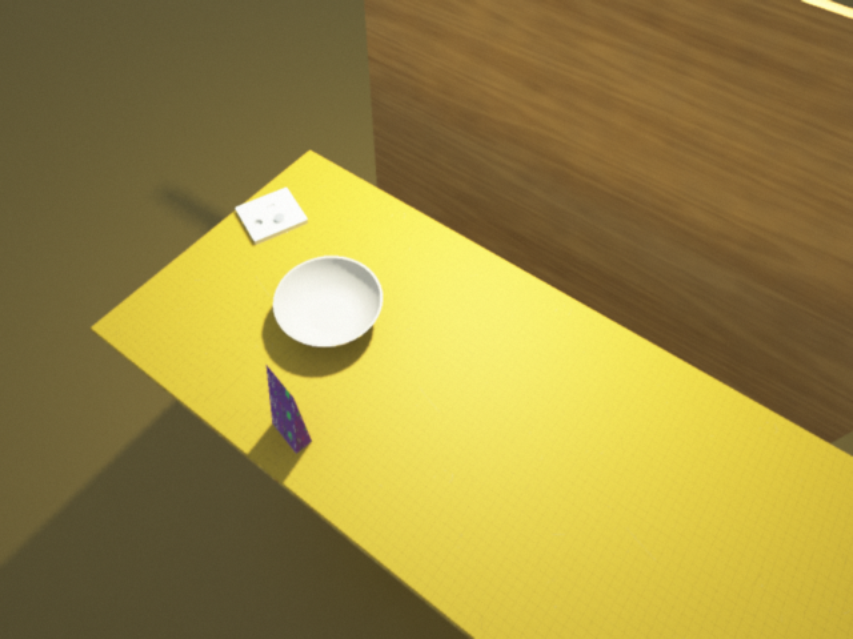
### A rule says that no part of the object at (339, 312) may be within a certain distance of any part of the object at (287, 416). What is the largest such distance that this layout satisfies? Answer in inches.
4

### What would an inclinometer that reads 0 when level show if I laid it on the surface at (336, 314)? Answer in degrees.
0

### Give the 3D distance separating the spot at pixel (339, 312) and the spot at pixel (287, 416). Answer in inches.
10

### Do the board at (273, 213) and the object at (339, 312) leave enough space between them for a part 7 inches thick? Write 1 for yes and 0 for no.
0

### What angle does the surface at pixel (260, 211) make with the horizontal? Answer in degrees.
0

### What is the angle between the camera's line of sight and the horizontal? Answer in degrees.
58

